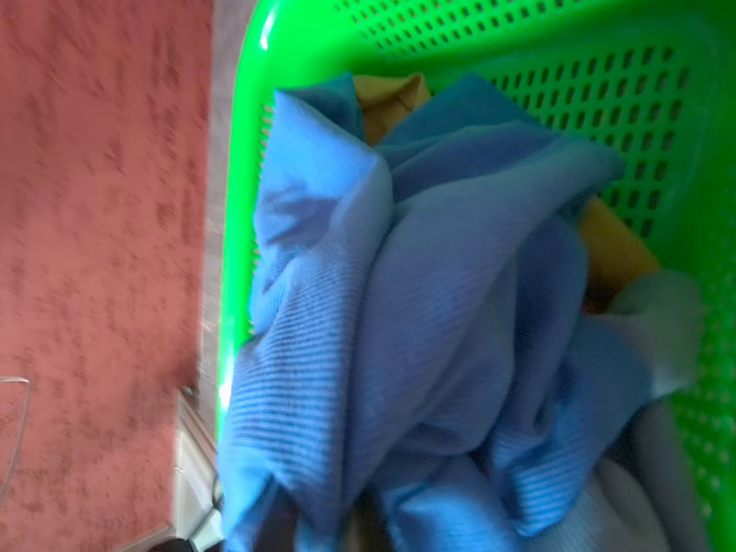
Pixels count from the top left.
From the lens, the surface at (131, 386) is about 20.9 in away.
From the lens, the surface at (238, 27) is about 16.0 in away.
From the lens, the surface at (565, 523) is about 3.9 in away.
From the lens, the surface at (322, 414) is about 2.9 in away.
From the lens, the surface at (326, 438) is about 2.8 in away.
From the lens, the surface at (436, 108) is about 8.0 in away.
